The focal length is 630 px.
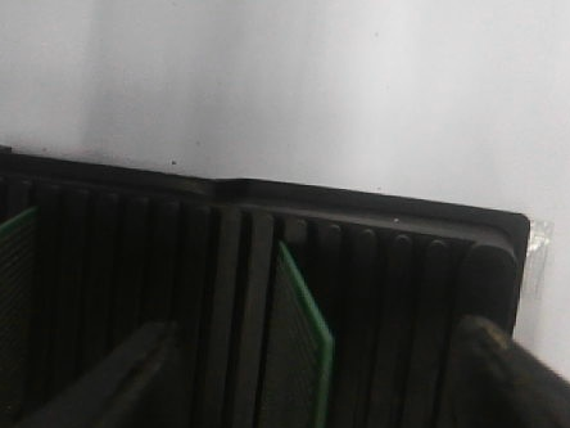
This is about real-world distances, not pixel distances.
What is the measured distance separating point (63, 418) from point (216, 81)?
0.153m

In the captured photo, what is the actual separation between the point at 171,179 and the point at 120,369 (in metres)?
0.102

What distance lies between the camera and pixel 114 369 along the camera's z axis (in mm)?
98

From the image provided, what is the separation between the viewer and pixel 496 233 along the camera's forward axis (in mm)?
184

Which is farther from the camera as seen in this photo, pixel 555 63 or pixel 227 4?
pixel 227 4

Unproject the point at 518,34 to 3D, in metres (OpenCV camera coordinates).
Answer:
(0.072, -0.056, 0.194)

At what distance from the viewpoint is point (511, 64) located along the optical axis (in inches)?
7.64

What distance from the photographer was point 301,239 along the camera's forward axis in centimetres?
17.4

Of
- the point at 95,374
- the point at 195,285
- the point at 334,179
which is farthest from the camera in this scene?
the point at 334,179

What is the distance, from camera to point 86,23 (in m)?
0.228

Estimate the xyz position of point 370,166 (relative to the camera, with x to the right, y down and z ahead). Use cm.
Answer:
(2.8, -1.5, 20.4)

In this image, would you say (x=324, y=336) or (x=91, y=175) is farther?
(x=91, y=175)

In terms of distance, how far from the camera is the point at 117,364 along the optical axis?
10.0cm

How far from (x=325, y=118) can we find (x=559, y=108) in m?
0.072

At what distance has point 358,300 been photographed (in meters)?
0.170

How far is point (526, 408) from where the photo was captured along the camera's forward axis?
9.1 centimetres

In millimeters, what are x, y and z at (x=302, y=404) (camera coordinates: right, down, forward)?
(4, 39, 128)

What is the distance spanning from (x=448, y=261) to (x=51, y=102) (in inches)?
6.00

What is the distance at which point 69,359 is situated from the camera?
0.192 m

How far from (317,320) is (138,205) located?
0.295 feet

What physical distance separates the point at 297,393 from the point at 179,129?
4.37 inches

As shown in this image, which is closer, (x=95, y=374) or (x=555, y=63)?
(x=95, y=374)

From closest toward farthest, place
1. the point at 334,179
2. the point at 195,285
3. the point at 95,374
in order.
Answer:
1. the point at 95,374
2. the point at 195,285
3. the point at 334,179
